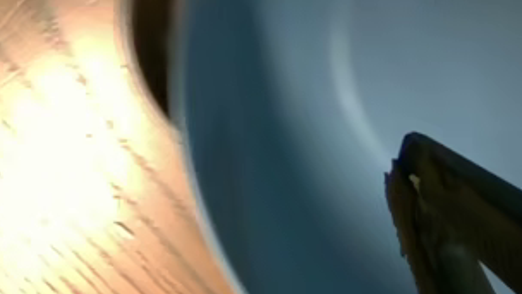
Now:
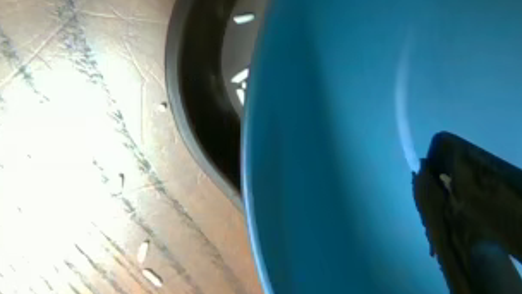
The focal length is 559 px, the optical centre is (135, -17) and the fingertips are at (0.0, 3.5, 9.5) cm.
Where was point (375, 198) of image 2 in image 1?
[322, 163]
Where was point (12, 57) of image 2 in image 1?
out of view
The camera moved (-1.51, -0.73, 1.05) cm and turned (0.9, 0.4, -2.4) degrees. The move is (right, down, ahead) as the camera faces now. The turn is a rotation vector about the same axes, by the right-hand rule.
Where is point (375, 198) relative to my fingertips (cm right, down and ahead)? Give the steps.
Same point in image 1: (322, 163)
Lens distortion: small
Corrected for the turn = (322, 163) rotated by (-0.9, -0.4, 2.4) degrees = (311, 180)
Shift in x = 311 - 375 = -64 px
Pixels from centre = 311 - 135 = 176 px
Depth = (focal length * move right - pixels from centre * move ahead) / shift = (559 * (-1.51) - 176 * 1.05) / (-64) = (-844.09 - 184.8) / (-64) = -1028.89 / (-64) = 16.1 cm
Right of the camera = (x - centre x) * depth / focal length = (375 - 135) * 16.1 / 559 = 6.9 cm
Down from the camera = (y - centre y) * depth / focal length = (198 - (-17)) * 16.1 / 559 = 6.2 cm
From the fingertips = (right, down, depth) - fingertips = (6.9, 6.2, 16.1) - (0.0, 3.5, 9.5) = (6.9, 2.7, 6.6) cm
Between the fingers? no
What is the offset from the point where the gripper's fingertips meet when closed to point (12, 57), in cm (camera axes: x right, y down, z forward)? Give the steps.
Same point in image 1: out of view, so can't triangulate
Estimated depth ~ 18.1 cm
Right of the camera = (x - centre x) * depth / focal length = (12 - 135) * 18.1 / 559 = -4.0 cm
Down from the camera = (y - centre y) * depth / focal length = (57 - (-17)) * 18.1 / 559 = 2.4 cm
From the fingertips = (right, down, depth) - fingertips = (-4.0, 2.4, 18.1) - (0.0, 3.5, 9.5) = (-4.0, -1.1, 8.6) cm
Between the fingers? no
